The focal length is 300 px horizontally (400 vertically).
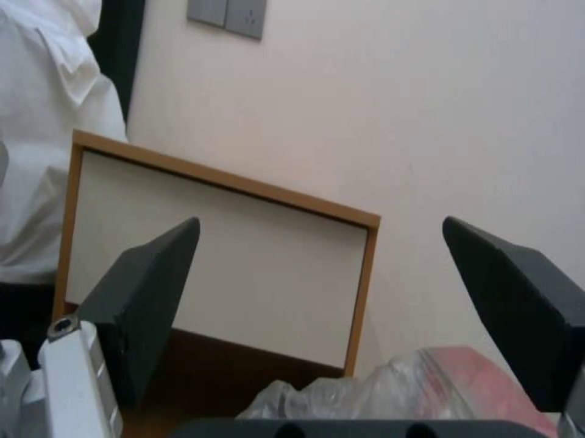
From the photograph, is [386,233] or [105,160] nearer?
[105,160]

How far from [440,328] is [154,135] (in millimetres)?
788

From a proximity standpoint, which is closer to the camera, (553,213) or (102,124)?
(102,124)

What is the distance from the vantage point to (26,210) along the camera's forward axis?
0.386 metres

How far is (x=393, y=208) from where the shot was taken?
0.732 meters

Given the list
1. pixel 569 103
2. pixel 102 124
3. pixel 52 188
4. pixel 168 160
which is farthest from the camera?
pixel 569 103

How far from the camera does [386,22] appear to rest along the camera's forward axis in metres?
0.707

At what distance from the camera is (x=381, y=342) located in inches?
29.62

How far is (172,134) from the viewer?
70.5cm

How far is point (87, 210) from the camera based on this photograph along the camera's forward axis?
1.211 feet

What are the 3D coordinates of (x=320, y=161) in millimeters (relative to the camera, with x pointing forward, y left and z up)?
(721, -66, 103)

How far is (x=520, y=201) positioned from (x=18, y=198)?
0.983 m

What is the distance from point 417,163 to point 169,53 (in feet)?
2.041

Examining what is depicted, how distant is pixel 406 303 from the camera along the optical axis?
2.451 ft

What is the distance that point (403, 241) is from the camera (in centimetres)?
73.7

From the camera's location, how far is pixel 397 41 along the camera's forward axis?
710 millimetres

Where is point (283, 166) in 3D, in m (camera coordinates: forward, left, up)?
(0.719, 0.025, 0.094)

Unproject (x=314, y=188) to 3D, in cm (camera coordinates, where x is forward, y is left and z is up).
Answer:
(72.4, -5.0, 5.5)

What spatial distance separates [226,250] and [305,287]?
0.107 metres

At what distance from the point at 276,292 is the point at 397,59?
55.4cm

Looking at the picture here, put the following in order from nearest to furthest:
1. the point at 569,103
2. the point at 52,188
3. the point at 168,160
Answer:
the point at 168,160, the point at 52,188, the point at 569,103

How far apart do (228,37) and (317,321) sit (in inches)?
21.62
